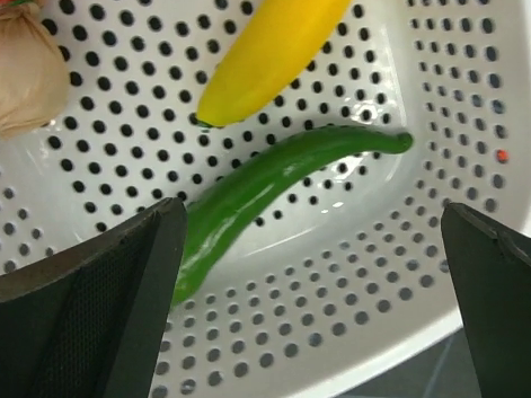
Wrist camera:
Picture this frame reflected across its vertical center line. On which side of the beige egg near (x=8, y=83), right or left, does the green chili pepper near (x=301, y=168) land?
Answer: left
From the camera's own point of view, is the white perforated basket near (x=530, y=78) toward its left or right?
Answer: right
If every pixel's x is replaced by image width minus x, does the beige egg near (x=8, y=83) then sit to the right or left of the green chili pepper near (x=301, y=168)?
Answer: right
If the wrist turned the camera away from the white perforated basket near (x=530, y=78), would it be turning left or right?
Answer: left
